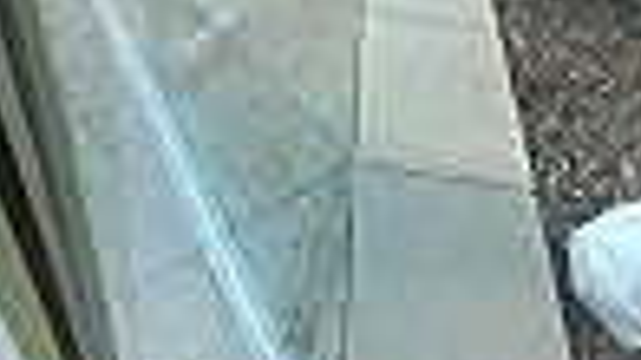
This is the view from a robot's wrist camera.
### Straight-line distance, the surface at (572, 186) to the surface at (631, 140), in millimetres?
~302 mm

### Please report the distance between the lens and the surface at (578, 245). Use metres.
~1.346 m

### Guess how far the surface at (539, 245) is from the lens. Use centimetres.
~138.4 cm

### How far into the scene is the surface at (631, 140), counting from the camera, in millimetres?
~1703 mm

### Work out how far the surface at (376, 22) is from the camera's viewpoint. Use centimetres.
~171.8 cm

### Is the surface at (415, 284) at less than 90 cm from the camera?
nope

